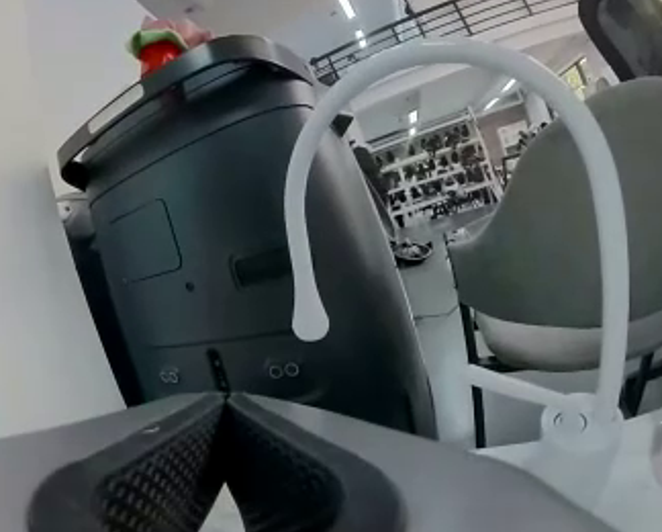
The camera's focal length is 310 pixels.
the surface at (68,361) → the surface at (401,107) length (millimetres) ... 6279
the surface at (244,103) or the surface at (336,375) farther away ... surface at (336,375)
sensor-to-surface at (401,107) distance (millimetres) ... 5536
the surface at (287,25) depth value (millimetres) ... 4867
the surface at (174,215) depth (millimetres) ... 434
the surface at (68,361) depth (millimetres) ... 395
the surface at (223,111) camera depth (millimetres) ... 397
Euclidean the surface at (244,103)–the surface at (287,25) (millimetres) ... 6203
